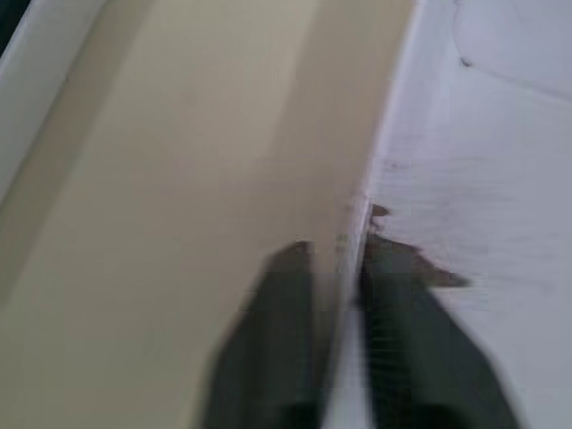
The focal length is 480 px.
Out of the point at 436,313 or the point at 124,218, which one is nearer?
the point at 436,313

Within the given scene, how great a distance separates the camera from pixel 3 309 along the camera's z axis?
0.340ft

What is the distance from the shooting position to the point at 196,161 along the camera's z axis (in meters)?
0.115

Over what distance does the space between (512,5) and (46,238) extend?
12.8cm

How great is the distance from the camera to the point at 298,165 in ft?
0.373

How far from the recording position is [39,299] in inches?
4.14

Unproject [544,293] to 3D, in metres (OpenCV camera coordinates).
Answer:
(0.060, 0.019, 0.109)

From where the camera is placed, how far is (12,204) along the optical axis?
10.7 cm

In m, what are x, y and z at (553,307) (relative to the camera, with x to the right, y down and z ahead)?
(0.062, 0.022, 0.109)

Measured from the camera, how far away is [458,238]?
10.9 cm

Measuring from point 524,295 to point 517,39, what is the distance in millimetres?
65

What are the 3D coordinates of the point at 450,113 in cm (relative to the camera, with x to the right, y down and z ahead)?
(4.0, -2.5, 11.5)

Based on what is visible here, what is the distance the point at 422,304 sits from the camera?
7.4 centimetres

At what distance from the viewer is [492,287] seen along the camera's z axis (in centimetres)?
10.9

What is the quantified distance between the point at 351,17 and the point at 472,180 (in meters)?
0.051

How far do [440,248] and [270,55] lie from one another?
63mm

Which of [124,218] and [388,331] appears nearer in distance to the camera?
[388,331]

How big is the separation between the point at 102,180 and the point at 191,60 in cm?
3.7

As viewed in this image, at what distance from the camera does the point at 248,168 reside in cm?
11.4

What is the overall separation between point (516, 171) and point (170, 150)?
0.084 metres

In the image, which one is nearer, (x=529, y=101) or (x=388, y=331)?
(x=388, y=331)
